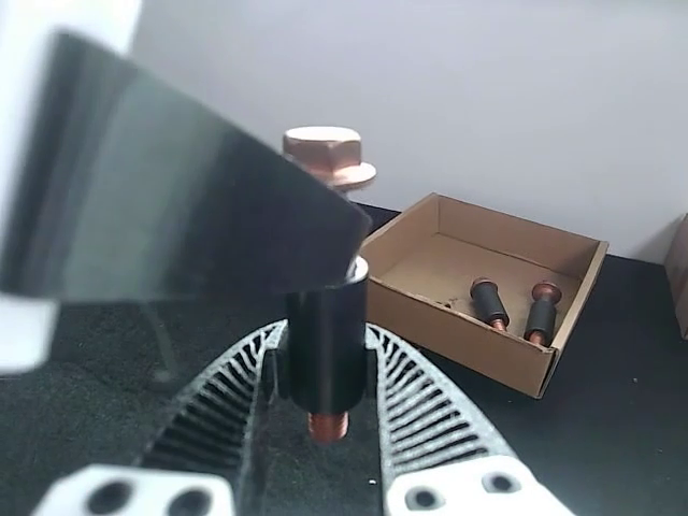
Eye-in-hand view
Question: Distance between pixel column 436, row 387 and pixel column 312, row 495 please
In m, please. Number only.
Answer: 0.171

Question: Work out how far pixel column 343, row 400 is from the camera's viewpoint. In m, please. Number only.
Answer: 0.121

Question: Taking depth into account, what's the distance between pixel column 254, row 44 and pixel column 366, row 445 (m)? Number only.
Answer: 0.392

